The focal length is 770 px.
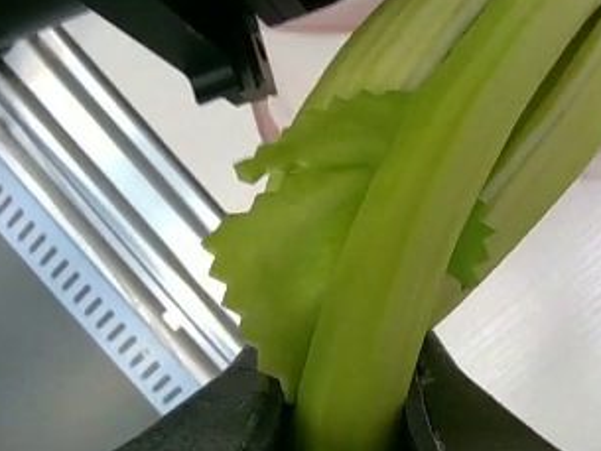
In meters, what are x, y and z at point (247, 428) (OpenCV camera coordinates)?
(-0.006, 0.022, 0.085)

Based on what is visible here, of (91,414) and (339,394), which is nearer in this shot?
(339,394)

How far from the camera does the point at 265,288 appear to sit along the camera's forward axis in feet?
0.35

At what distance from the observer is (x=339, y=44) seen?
16.73 inches

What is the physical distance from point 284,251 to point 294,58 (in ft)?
1.13

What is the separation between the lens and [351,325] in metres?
0.10

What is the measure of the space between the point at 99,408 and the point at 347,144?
1.560ft

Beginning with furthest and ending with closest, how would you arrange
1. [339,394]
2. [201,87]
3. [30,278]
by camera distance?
[30,278] → [201,87] → [339,394]

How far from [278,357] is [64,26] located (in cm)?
42.3

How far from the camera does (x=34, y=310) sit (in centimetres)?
53.7

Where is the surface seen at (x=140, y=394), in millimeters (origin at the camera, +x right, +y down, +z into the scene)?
(-105, 113, 527)

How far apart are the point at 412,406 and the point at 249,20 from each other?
0.11 m

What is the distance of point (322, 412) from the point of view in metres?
0.10

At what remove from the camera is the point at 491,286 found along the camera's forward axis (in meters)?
0.43

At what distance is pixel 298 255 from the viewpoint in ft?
0.35

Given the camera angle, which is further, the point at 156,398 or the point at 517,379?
the point at 156,398

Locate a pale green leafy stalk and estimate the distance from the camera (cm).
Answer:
[527,28], 11.1 cm

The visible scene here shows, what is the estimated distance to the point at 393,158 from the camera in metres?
0.10
